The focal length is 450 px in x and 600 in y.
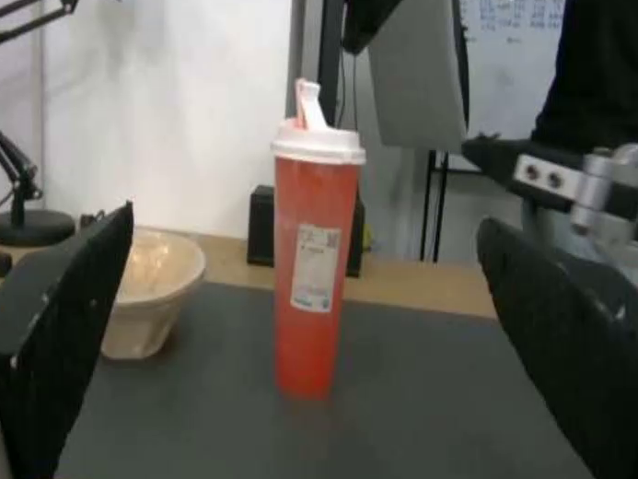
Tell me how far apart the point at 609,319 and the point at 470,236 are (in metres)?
3.128

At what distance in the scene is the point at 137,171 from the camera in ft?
3.042

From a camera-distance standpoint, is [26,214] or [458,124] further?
[458,124]

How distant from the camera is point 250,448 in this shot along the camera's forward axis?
35.3cm

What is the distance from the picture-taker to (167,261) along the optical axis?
0.550 meters

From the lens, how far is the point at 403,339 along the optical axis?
571 millimetres

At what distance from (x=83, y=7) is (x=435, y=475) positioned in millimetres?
935

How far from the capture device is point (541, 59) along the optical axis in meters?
2.817

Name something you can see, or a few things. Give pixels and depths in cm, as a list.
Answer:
- cup (315, 253): 39.5 cm

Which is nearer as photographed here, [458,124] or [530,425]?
[530,425]

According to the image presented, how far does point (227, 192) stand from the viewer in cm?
93.3

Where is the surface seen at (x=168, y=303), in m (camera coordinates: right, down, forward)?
(-0.144, 0.046, 0.412)

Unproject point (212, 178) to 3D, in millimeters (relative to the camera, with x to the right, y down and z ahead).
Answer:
(-230, -99, 930)

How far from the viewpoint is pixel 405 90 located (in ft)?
6.759

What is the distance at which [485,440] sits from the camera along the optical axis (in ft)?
1.338

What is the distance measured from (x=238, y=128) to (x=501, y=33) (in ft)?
7.803

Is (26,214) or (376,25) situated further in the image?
(376,25)

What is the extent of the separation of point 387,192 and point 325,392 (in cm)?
276.4
